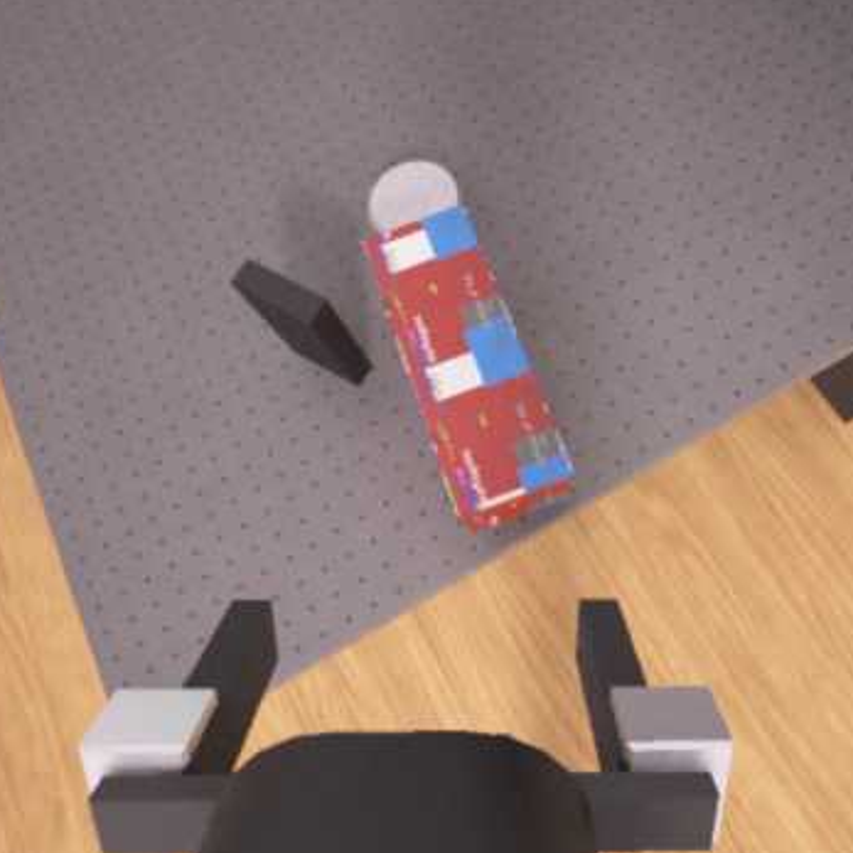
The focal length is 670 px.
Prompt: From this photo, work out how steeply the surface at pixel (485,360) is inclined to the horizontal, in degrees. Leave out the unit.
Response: 0

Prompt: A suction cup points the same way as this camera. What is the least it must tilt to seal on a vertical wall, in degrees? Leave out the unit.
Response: 70

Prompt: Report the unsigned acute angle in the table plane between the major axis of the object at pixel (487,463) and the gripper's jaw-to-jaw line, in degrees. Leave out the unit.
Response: 71

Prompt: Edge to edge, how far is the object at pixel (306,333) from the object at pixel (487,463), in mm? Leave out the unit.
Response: 34

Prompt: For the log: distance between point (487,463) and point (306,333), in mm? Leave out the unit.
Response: 167

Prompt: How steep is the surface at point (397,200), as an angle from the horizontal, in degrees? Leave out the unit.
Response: 0

